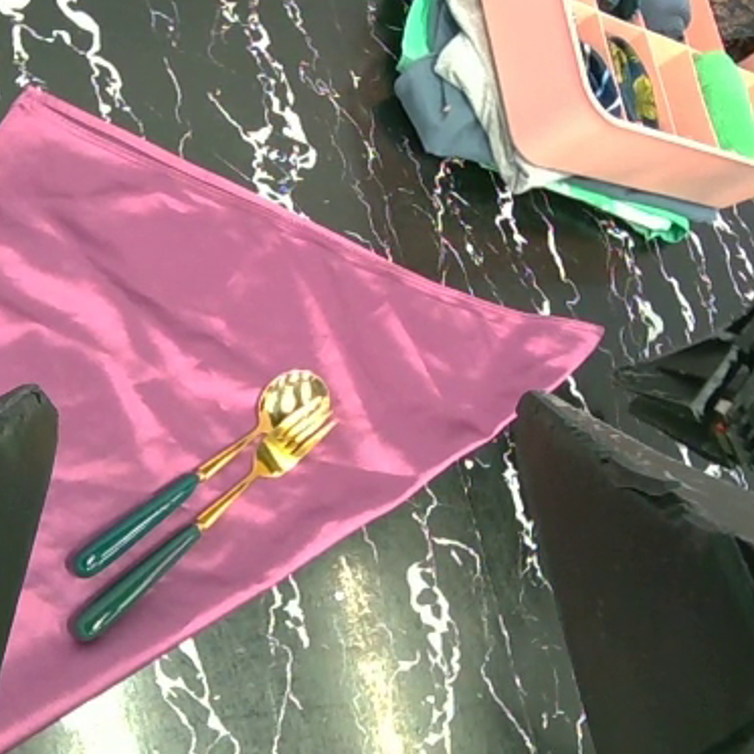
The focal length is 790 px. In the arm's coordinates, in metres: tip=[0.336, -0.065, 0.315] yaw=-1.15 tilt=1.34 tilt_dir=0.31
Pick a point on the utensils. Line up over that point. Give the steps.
Utensils: pixel (294, 415)
Spot straight below the gripper: (31, 578)
Gap right in the image ~ 0.138 m
Gap up in the image ~ 0.103 m
Image right, in the arm's axes = (cos(yaw), sin(yaw)) = (cos(-1.15), sin(-1.15)) = (0.408, -0.913)
Image up, in the arm's axes = (-sin(yaw), cos(yaw)) = (0.913, 0.408)
Move = gap right * image right + gap up * image up = 0.138 * (0.408, -0.913) + 0.103 * (0.913, 0.408) = (0.150, -0.084) m
Goal = tip + move = (0.336, -0.065) + (0.150, -0.084) = (0.486, -0.149) m
Length of the move = sqrt(0.150**2 + (-0.084)**2) = 0.172 m
Already lined up (within 0.02 m)? 0.172 >= 0.02, so no
